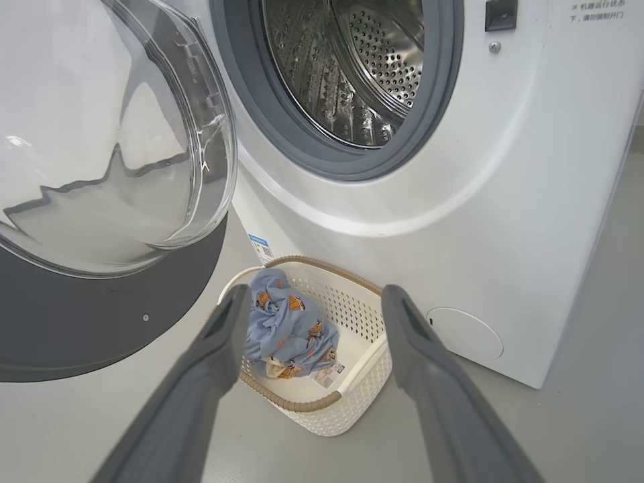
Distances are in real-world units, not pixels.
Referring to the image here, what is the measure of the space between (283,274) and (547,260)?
0.386m

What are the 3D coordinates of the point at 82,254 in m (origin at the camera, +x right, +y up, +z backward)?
(-0.209, -0.012, -0.275)

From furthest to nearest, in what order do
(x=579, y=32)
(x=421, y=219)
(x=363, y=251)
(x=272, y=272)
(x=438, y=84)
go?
(x=272, y=272), (x=363, y=251), (x=421, y=219), (x=438, y=84), (x=579, y=32)

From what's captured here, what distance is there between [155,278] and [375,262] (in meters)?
0.292

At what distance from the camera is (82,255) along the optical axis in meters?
0.275

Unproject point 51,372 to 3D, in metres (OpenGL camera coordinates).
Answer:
(-0.213, -0.104, -0.243)

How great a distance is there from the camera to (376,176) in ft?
1.355

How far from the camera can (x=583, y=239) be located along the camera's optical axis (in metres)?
0.284

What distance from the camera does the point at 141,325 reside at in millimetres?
328

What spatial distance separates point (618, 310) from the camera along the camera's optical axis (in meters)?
0.520

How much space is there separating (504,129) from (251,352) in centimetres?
42.3

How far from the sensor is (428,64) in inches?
11.35

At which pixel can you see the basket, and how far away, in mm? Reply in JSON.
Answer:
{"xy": [346, 409], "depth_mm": 414}

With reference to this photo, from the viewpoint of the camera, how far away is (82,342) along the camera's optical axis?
10.54 inches

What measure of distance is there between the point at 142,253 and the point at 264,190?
0.262 meters

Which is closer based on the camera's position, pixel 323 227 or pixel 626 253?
pixel 323 227

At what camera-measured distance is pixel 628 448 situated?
0.384 meters

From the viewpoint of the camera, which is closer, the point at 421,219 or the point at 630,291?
the point at 421,219
